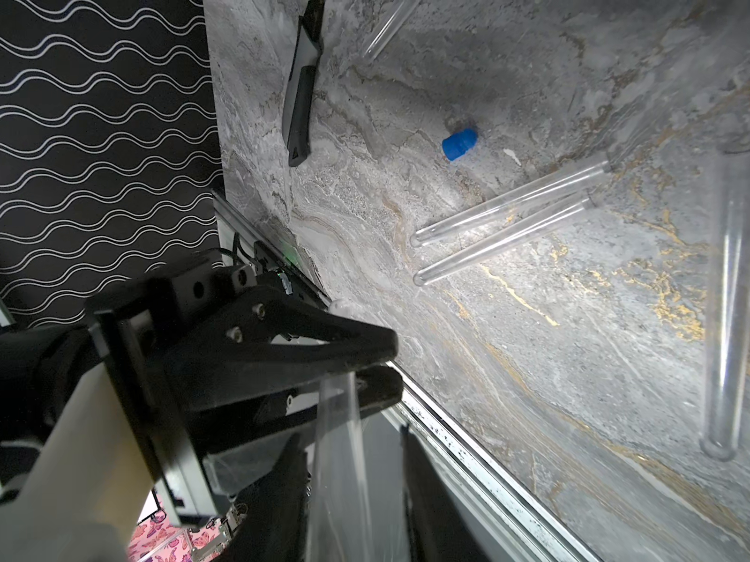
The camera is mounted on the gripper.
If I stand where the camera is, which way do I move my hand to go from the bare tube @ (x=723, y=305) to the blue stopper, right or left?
left

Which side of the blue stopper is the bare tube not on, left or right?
left

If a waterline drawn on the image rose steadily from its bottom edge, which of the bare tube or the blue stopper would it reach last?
the blue stopper

